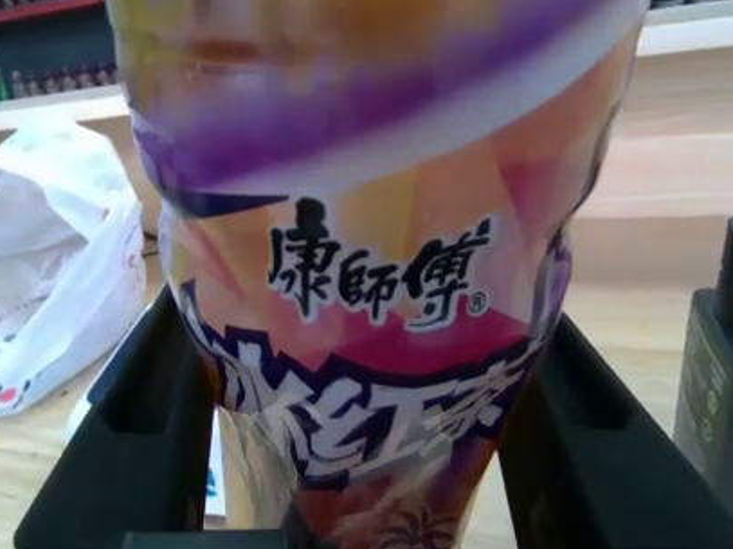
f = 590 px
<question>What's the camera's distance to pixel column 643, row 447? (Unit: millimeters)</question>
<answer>~81 millimetres</answer>
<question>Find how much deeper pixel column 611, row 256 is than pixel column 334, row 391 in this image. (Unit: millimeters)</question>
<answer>~436 millimetres</answer>
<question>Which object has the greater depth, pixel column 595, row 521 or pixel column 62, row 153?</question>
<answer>pixel column 62, row 153</answer>
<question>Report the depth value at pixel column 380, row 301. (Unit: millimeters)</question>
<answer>~69 millimetres</answer>
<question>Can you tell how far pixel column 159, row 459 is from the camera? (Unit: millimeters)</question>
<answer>~74 millimetres</answer>
